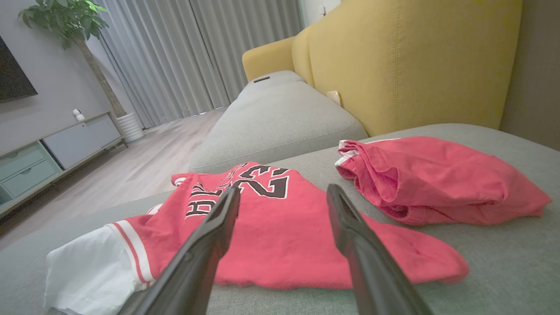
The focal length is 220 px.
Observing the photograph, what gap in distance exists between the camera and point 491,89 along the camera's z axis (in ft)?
1.580

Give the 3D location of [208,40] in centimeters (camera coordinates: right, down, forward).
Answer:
(-108.9, -204.1, 322.2)

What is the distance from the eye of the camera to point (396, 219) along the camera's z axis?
0.670ft

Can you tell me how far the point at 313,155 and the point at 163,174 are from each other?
1.523 metres

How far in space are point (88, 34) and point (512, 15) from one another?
3.691m

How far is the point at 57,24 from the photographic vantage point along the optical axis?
224.9 cm

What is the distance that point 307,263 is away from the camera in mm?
188

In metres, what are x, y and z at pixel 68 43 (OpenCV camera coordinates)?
(-2.635, -1.644, 2.531)

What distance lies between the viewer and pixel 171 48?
10.655 feet

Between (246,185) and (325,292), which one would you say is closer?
(325,292)

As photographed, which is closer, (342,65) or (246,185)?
(246,185)

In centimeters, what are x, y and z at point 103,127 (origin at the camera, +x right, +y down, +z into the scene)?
(-208.5, -56.4, 248.7)

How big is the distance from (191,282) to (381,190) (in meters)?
0.183

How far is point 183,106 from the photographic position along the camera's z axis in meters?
3.668

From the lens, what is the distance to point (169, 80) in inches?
136.55

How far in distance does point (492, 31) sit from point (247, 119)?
0.695 m

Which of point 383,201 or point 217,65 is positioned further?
point 217,65

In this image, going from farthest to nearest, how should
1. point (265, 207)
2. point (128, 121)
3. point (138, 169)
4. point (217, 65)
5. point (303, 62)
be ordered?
point (217, 65) > point (128, 121) > point (138, 169) > point (303, 62) > point (265, 207)

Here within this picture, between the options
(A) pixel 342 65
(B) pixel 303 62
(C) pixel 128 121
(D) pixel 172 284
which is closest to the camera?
(D) pixel 172 284

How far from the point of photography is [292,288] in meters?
0.185

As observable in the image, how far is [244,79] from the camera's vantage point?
3512 mm

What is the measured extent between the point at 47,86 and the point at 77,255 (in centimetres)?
325.2

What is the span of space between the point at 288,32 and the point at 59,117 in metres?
3.144
